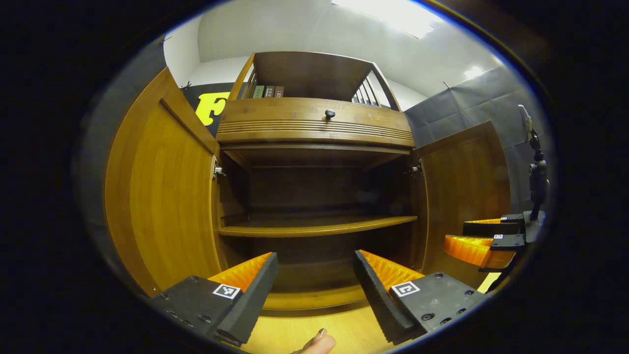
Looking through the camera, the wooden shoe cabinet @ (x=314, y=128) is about 37 cm away.
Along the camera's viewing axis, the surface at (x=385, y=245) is 55 cm out.
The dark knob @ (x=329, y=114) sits 37 cm from the camera.
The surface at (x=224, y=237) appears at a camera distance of 33 cm.
